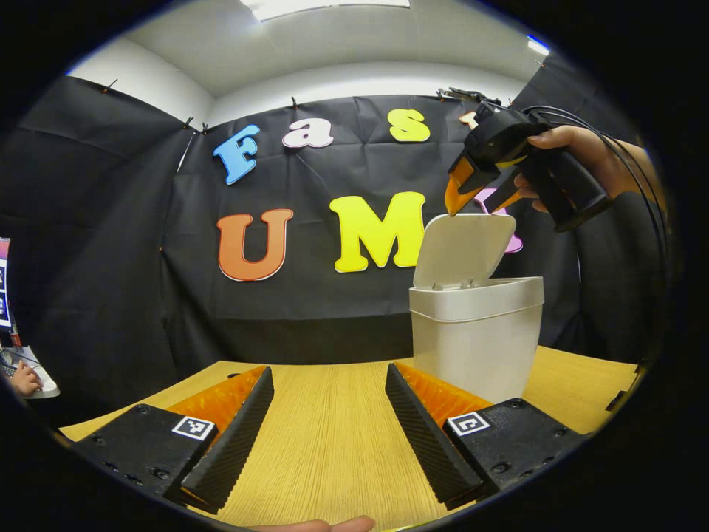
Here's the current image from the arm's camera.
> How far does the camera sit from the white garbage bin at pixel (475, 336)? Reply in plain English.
Seen from the camera, the white garbage bin at pixel (475, 336) lies at a depth of 259 mm.
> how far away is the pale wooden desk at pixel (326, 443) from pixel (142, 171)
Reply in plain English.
Taking depth into account, pixel (142, 171) and the pale wooden desk at pixel (326, 443) are 1100 mm apart.
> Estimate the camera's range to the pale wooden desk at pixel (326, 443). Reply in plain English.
The pale wooden desk at pixel (326, 443) lies at roughly 270 mm from the camera.
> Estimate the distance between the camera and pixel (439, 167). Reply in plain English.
In camera coordinates, pixel (439, 167) has a depth of 802 mm.
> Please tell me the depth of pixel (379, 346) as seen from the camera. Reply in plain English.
Pixel (379, 346) sits 663 mm from the camera.
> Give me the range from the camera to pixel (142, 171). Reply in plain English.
The estimated depth of pixel (142, 171) from the camera is 551 mm.
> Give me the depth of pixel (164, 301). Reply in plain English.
The photo places pixel (164, 301) at a depth of 623 mm.
